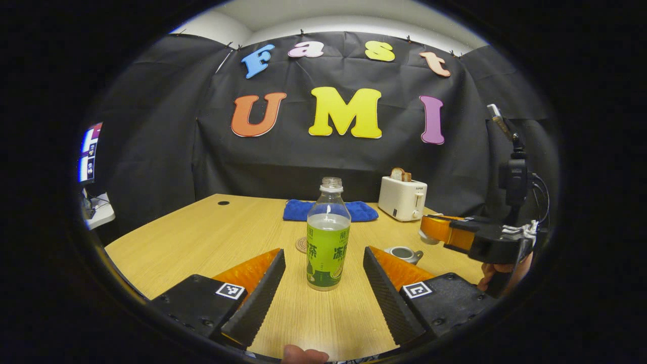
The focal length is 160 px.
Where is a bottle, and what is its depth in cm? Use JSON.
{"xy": [327, 243], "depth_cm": 17.5}
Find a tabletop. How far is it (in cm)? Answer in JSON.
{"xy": [212, 237], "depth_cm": 31.4}
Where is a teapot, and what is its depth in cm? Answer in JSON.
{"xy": [403, 254], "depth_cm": 21.7}
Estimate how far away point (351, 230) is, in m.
0.44
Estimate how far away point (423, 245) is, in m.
0.33
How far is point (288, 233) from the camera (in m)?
0.40
